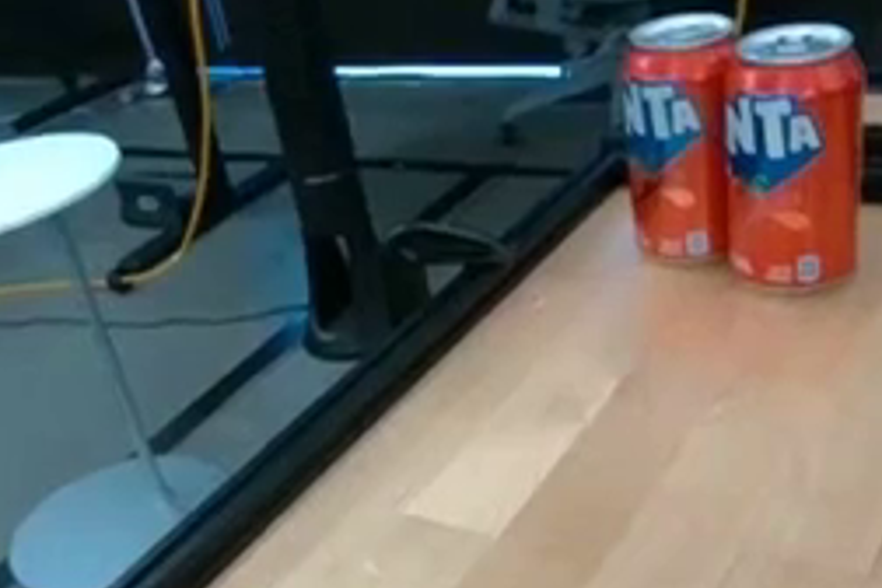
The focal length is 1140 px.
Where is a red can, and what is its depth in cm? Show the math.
Location: (796, 78)
Opposite edges: (788, 285), (799, 27)
Span in the image = sqrt((799 - 788)**2 + (285 - 27)**2) = 258 px
Physical span ~ 12.6 cm
Distance = focal length * physical span / span in the image = 1140 * 12.6 / 258 = 55.7 cm
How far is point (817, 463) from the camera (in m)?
0.472
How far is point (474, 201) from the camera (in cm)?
331.7
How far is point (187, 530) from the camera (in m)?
0.484
